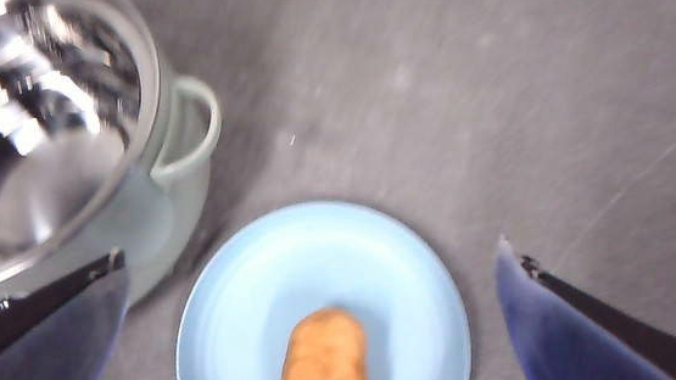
### Distance, please: fingertips to the plate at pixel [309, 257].
roughly 10.3 inches

